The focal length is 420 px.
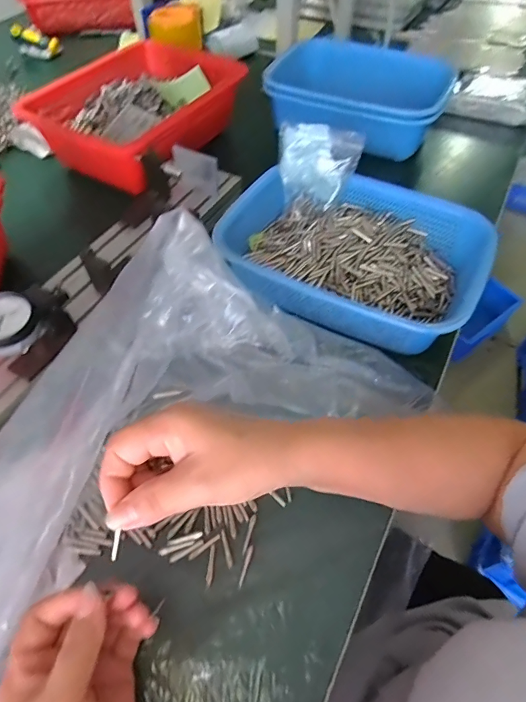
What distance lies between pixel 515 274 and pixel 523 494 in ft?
5.659

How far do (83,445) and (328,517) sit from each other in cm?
22.2

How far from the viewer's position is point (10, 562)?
324mm

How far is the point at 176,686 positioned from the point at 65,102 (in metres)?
0.847

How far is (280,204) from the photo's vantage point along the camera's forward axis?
0.552 m

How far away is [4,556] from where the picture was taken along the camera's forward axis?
0.323 m

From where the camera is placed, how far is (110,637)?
0.286m

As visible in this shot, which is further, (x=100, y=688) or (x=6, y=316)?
(x=6, y=316)

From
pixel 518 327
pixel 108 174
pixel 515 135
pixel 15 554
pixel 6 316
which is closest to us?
pixel 15 554

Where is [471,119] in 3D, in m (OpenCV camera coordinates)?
(0.376, -0.418, 0.758)

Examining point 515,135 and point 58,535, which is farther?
point 515,135

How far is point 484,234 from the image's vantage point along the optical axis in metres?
0.466

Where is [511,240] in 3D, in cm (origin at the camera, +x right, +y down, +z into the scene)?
(98.2, -43.7, 165.9)

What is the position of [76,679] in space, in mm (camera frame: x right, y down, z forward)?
(-106, 186, 238)

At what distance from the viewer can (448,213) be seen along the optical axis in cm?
49.4

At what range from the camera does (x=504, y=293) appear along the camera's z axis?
134.9cm

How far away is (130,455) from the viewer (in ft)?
0.841

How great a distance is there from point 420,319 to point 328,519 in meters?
0.241

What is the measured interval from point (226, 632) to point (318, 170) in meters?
0.483

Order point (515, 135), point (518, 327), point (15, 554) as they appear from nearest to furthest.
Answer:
1. point (15, 554)
2. point (515, 135)
3. point (518, 327)

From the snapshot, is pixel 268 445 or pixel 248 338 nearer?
pixel 268 445

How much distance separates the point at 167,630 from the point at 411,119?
2.218ft

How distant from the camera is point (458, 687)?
23.1 cm
